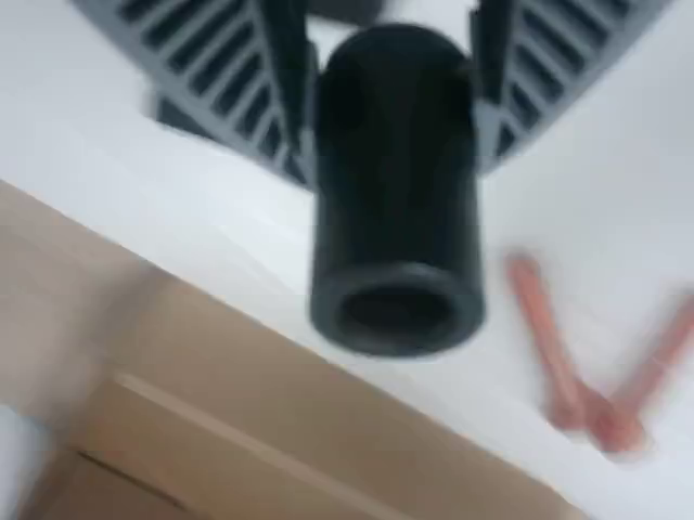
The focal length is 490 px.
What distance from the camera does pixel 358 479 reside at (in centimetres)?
24.0

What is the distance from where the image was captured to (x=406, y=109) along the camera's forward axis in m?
0.11

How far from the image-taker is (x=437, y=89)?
0.11 metres

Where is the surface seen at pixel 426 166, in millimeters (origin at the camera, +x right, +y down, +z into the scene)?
(18, -18, 105)

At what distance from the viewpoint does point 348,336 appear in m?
0.11

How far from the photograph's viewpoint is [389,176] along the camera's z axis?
0.10 m

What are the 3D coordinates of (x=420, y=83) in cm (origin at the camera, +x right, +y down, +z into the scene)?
(1.8, -3.9, 11.4)

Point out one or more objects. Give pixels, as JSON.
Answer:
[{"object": "black sleeve", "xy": [397, 194]}]

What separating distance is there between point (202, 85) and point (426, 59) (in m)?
0.06

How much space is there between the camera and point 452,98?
11.5cm

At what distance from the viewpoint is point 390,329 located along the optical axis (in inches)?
4.59

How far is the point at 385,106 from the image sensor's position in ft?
0.37
